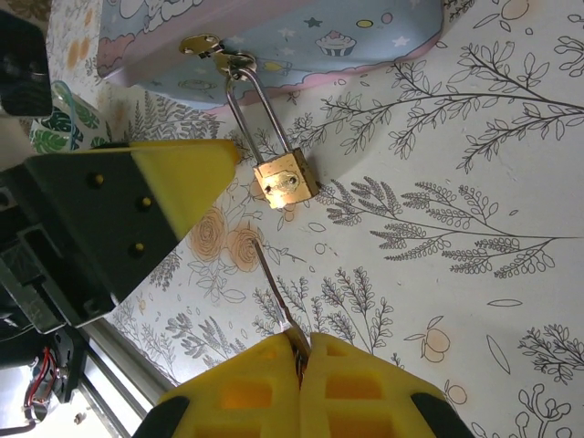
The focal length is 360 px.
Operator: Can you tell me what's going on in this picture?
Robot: Yellow-tipped robot grippers are over a table with a floral covering, one of them holding a thin metal object near a brass padlock that hangs from the latch of a pastel box.
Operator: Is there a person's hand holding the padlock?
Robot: No, nobody's hand is holding it.
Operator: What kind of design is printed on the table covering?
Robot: It has dark line drawings of leafy sprigs and branches, with some peach-coloured flowers, on a pale background.
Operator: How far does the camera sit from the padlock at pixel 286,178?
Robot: about 7.0 inches
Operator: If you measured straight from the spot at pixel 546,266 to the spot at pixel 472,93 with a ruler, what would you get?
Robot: about 2.8 inches
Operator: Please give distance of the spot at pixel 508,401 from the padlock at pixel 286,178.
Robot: about 5.1 inches
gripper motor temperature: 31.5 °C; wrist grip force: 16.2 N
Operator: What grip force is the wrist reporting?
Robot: 16.2 N
